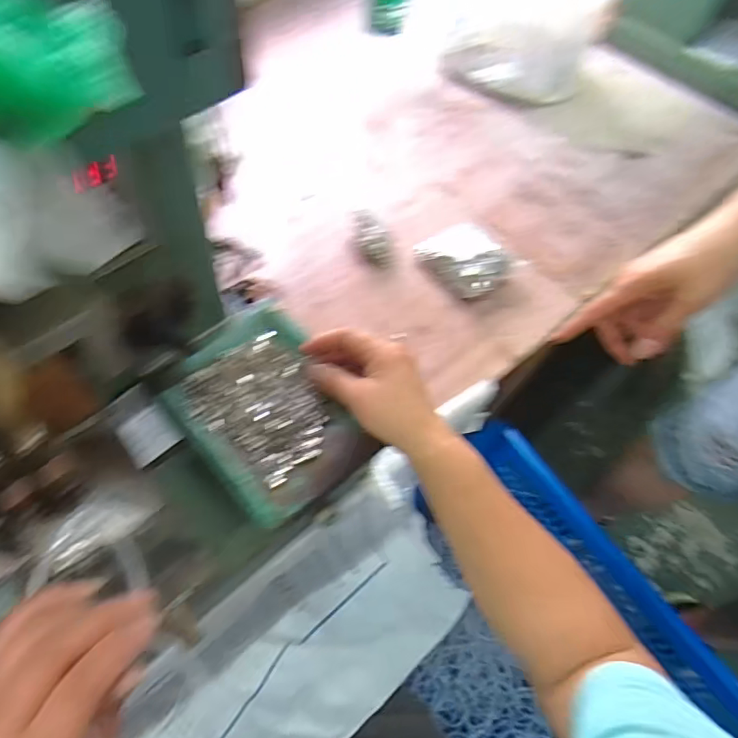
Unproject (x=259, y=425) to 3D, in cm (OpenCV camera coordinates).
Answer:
(-10.0, 5.2, 44.1)

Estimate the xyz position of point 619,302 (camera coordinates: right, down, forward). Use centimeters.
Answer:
(22.3, -5.8, 50.0)

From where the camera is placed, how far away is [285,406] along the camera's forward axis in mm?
455

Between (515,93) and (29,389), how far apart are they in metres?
0.829

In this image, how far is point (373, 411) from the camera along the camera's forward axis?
369 mm

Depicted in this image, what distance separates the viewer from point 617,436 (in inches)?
50.65

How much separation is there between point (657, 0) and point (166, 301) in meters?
0.946

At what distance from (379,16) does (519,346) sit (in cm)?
53.7

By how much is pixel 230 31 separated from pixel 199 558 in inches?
13.46

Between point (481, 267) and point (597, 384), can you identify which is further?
point (597, 384)

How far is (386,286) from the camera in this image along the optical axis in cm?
62.9

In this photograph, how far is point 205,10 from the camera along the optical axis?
0.231m

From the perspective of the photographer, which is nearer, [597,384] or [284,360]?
[284,360]

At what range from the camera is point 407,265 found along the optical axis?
0.640 metres

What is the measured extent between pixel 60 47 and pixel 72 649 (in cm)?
22.9

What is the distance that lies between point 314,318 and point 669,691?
43.8 cm

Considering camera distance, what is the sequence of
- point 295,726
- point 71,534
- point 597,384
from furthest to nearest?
1. point 597,384
2. point 295,726
3. point 71,534

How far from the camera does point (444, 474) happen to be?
1.230ft

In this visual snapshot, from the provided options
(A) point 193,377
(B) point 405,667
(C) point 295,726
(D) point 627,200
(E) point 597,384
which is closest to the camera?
(A) point 193,377

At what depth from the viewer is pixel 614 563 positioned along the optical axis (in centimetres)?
85.1

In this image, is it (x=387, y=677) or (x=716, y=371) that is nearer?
(x=387, y=677)

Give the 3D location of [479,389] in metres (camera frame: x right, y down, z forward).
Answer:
(0.113, 0.025, 0.559)

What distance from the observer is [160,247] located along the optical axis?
1.176ft
